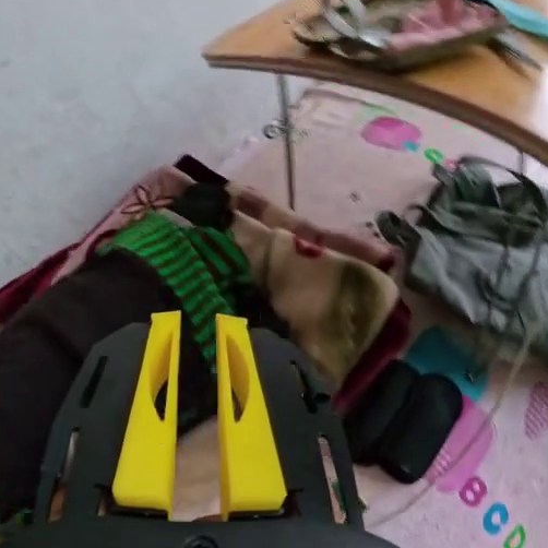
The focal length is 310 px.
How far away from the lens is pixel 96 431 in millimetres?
59

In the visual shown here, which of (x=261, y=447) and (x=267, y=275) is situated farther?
(x=267, y=275)

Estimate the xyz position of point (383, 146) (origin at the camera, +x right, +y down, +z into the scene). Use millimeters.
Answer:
(320, -354, 828)

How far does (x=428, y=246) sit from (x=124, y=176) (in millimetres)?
701

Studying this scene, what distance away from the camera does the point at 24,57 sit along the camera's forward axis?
1.239 feet

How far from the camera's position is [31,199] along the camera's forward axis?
533 mm

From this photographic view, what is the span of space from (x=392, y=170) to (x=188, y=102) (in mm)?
556

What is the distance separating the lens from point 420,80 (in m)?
0.186

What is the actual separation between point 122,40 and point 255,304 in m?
0.640

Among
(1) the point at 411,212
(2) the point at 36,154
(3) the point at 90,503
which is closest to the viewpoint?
(3) the point at 90,503

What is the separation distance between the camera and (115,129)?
0.621 m

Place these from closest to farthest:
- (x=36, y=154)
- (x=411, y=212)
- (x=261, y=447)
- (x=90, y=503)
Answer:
(x=90, y=503), (x=261, y=447), (x=36, y=154), (x=411, y=212)

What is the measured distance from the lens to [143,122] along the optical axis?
2.199ft

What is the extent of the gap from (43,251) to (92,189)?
20.2 cm

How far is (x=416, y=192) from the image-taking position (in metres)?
0.728

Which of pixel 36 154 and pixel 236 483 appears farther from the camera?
pixel 36 154

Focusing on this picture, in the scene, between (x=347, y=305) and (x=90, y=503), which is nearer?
(x=90, y=503)

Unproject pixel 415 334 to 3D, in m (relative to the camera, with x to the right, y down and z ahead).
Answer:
(0.271, 0.104, 0.555)

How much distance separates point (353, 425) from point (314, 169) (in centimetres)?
64.3

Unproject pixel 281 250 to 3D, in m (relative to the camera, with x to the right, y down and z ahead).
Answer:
(0.012, -0.036, 0.481)

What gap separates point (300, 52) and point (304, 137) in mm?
711

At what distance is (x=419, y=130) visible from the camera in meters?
0.831

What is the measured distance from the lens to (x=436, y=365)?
1.677ft
